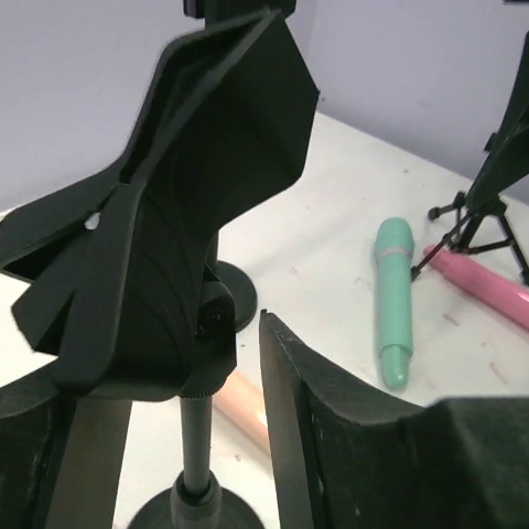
How far must the jaws travel forward to reach the level of the teal microphone located at (395,237)?
(A) 0.178m (B) 0.281m
=> (B)
For alignment with the teal microphone located at (395,237), is a rightward move of the end effector required?
(A) Yes (B) No
=> (A)
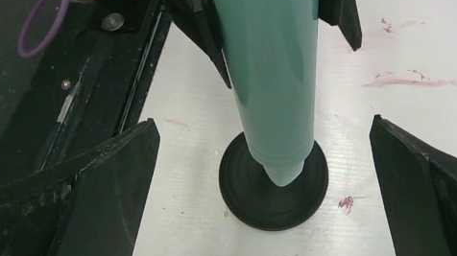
How far must the jaws travel forward to reach the level of the black disc located at (267,206)?
(A) 0.185m (B) 0.058m (C) 0.104m
=> (B)
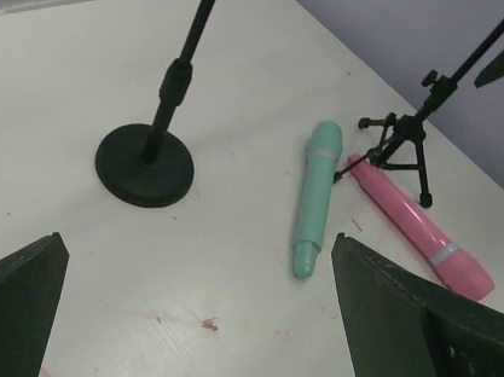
How far must the jaws travel forward to reach the level of the black round-base stand located at (160,183)?
(A) 0.252m (B) 0.548m
=> (A)
